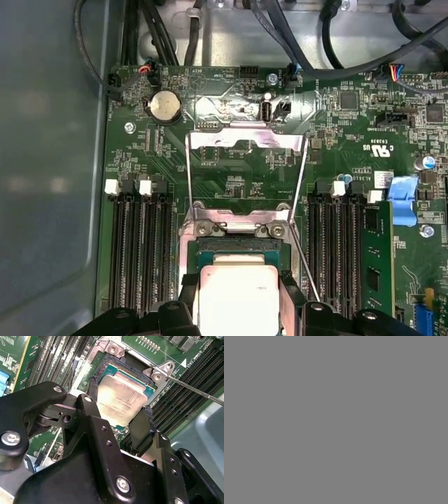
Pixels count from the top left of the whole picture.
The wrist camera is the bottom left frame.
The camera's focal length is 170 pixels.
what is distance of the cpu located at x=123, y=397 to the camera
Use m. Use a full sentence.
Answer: The cpu located at x=123, y=397 lies at roughly 0.143 m from the camera.
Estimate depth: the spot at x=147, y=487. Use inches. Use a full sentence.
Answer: The spot at x=147, y=487 lies at roughly 3.1 in from the camera.
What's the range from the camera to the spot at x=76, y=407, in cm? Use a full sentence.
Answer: The estimated depth of the spot at x=76, y=407 from the camera is 10.7 cm.
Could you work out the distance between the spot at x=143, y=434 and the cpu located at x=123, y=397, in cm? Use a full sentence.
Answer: The spot at x=143, y=434 and the cpu located at x=123, y=397 are 3.5 cm apart.
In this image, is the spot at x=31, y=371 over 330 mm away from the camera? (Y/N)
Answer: N
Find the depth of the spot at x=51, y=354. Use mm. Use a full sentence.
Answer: The spot at x=51, y=354 sits 143 mm from the camera.
